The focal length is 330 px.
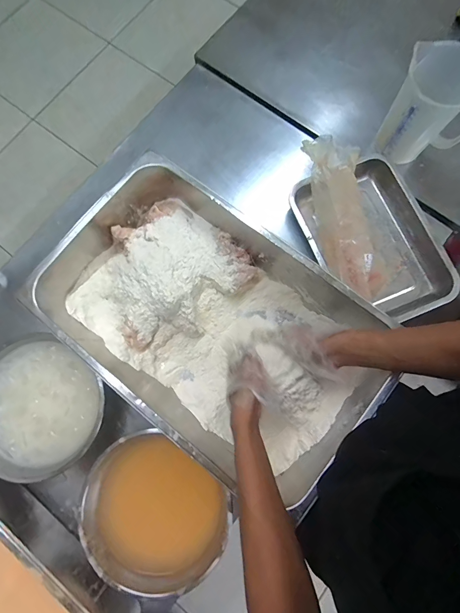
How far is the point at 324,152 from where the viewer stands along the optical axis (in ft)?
1.903

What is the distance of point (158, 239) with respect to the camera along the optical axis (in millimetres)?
589

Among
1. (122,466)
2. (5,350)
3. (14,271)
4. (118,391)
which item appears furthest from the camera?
(14,271)

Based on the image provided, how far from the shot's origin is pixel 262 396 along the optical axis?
45.2 centimetres

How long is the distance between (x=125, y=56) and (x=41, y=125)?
602 millimetres

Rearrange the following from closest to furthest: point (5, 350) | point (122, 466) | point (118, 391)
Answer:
point (118, 391) → point (122, 466) → point (5, 350)

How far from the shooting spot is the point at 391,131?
626mm

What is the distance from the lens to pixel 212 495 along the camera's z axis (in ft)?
1.697

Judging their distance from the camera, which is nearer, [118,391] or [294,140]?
[118,391]

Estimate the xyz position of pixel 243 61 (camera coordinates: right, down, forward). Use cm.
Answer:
(3.2, -56.0, 75.9)

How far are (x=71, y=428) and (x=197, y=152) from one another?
0.584 metres

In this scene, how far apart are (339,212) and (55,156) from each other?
5.422 ft

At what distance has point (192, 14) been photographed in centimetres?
202.0

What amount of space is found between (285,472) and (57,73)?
2.256 metres

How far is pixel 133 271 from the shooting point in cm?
55.8

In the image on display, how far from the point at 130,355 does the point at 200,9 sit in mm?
2342

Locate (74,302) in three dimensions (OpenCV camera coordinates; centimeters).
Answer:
(-27.4, -0.7, 58.6)

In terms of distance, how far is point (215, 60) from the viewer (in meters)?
0.761

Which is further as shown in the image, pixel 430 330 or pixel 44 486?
pixel 44 486

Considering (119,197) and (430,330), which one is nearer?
(430,330)

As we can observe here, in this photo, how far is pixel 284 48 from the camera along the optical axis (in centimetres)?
76.1

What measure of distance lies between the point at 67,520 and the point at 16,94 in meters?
2.136

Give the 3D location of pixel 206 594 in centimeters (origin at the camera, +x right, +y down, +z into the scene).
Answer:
(-8.8, 108.0, 124.7)
